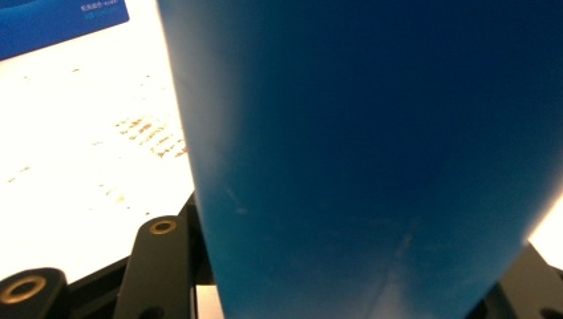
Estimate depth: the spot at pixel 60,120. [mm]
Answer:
233 mm
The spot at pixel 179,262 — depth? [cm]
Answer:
7.0 cm
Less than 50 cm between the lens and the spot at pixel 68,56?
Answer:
yes
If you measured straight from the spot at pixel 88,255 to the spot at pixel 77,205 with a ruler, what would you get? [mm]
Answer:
39 mm
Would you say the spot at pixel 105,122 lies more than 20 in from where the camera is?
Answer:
no
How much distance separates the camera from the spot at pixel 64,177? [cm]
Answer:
19.0 cm
